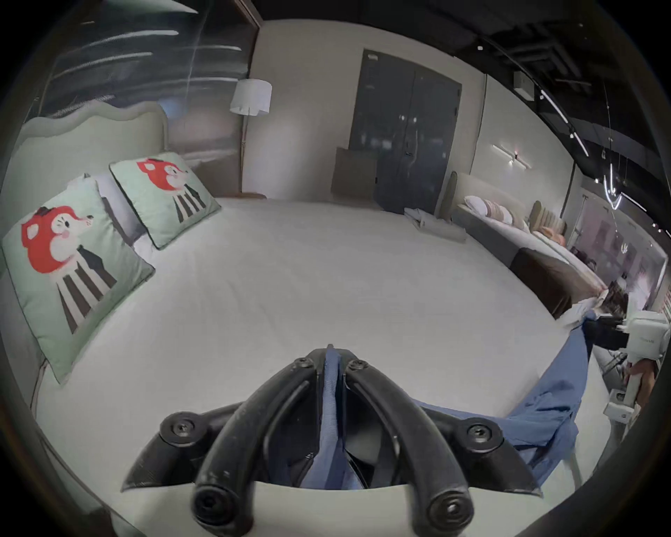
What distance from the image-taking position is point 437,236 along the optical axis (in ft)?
3.01

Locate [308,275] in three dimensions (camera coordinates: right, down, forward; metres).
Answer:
(-0.070, 0.018, 0.500)

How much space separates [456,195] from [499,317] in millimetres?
2559

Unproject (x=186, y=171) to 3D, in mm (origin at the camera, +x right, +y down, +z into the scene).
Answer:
(-661, -426, 647)

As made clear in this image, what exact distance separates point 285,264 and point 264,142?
2278 mm

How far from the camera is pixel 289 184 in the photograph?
92.87 inches

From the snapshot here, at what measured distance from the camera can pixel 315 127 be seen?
202.3 centimetres

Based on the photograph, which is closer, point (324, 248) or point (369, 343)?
point (369, 343)

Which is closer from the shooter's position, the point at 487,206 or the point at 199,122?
the point at 199,122

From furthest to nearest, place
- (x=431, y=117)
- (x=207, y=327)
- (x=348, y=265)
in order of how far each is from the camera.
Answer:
(x=431, y=117)
(x=348, y=265)
(x=207, y=327)

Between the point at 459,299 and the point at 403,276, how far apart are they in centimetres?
18.1

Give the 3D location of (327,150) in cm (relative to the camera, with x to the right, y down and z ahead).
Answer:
(-10.6, -146.4, 219.6)

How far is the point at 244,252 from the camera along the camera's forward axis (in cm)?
54.8

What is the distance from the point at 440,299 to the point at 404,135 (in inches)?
99.67

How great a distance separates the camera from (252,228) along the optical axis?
2.275 feet

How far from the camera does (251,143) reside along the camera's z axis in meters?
2.01

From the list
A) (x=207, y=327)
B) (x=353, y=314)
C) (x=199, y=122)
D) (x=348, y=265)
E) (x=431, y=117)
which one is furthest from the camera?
(x=431, y=117)

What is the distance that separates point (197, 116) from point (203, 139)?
0.795 ft

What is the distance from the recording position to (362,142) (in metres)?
2.18

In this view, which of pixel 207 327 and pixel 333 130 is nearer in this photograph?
pixel 207 327

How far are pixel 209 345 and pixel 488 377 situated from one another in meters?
0.54

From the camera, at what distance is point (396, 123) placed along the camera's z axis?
2045 mm

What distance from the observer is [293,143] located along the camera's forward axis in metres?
2.09
